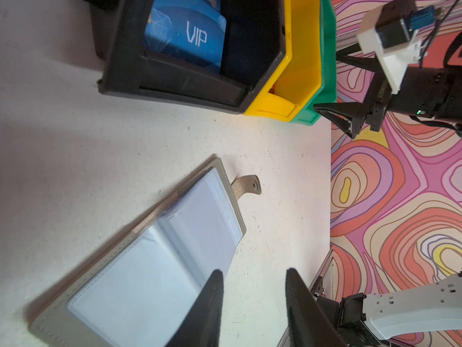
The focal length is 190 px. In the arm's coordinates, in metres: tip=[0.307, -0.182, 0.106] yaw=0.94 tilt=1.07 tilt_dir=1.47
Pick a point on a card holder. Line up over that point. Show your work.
Card holder: pixel (155, 255)
Spot straight below the gripper: (150, 246)
Gap right in the picture ≈ 0.004 m
Gap up in the picture ≈ -0.007 m
Picture right, in the arm's axes = (cos(yaw), sin(yaw)) = (cos(0.94), sin(0.94)) = (0.590, 0.808)
Picture up, in the arm's axes = (-sin(yaw), cos(yaw)) = (-0.808, 0.590)
Move = gap right × picture right + gap up × picture up = 0.004 × (0.590, 0.808) + (-0.007) × (-0.808, 0.590) = (0.008, -0.001) m
Goal = tip + move = (0.307, -0.182) + (0.008, -0.001) = (0.315, -0.183) m
Distance to move = √(0.008² + (-0.001)²) = 0.008 m
Lined up already (within 0.02 m)? 0.008 < 0.02, so yes
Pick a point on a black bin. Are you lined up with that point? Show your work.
Black bin: pixel (186, 86)
Spot straight below the gripper: (150, 246)
Gap right in the picture ≈ 0.007 m
Gap up in the picture ≈ 0.104 m
Picture right, in the arm's axes = (cos(yaw), sin(yaw)) = (cos(0.94), sin(0.94)) = (0.590, 0.808)
Picture up, in the arm's axes = (-sin(yaw), cos(yaw)) = (-0.808, 0.590)
Move = gap right × picture right + gap up × picture up = 0.007 × (0.590, 0.808) + 0.104 × (-0.808, 0.590) = (-0.080, 0.067) m
Goal = tip + move = (0.307, -0.182) + (-0.080, 0.067) = (0.227, -0.115) m
Distance to move = √((-0.080)² + 0.067²) = 0.104 m
Lined up (within 0.02 m)? 0.104 ≥ 0.02, so no
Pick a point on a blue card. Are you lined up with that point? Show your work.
Blue card: pixel (192, 33)
Spot straight below the gripper: (150, 246)
Gap right in the picture ≈ 0.025 m
Gap up in the picture ≈ 0.152 m
Picture right, in the arm's axes = (cos(yaw), sin(yaw)) = (cos(0.94), sin(0.94)) = (0.590, 0.808)
Picture up, in the arm's axes = (-sin(yaw), cos(yaw)) = (-0.808, 0.590)
Move = gap right × picture right + gap up × picture up = 0.025 × (0.590, 0.808) + 0.152 × (-0.808, 0.590) = (-0.108, 0.110) m
Goal = tip + move = (0.307, -0.182) + (-0.108, 0.110) = (0.199, -0.072) m
Distance to move = √((-0.108)² + 0.110²) = 0.154 m
Lined up (within 0.02 m)? 0.154 ≥ 0.02, so no
